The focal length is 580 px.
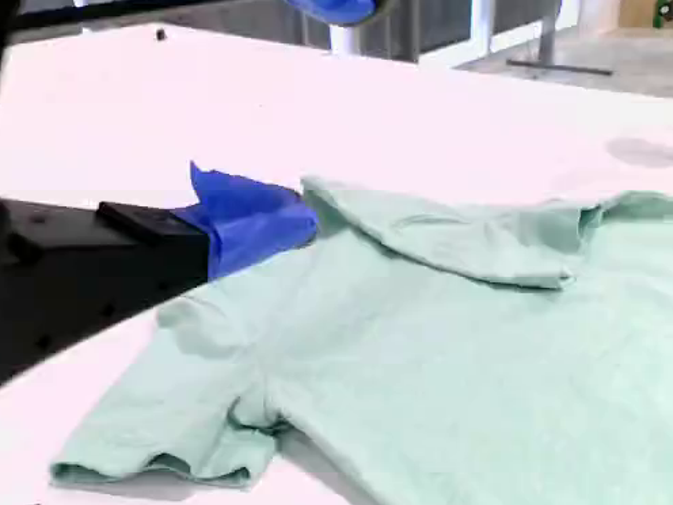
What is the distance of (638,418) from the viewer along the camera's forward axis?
194 mm

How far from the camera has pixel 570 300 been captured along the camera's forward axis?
9.70 inches

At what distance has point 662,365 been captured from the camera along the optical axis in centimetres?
21.3

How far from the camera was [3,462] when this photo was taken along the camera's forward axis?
210 millimetres

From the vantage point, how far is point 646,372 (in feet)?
0.691

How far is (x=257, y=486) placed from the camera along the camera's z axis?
18.9 centimetres

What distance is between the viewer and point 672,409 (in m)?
0.197
